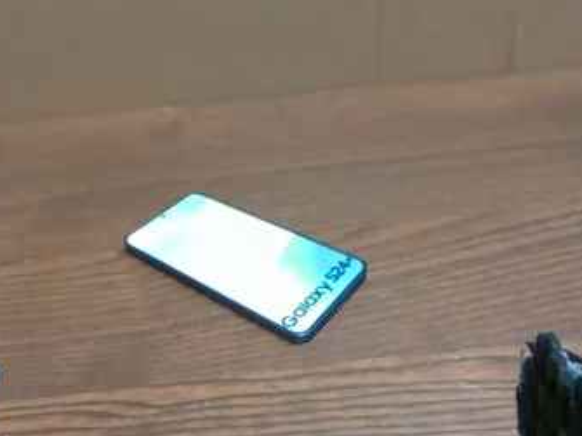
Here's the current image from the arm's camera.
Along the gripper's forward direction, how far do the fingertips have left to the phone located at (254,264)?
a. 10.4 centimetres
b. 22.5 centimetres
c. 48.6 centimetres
b.
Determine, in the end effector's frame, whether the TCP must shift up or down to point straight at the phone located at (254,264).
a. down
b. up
a.
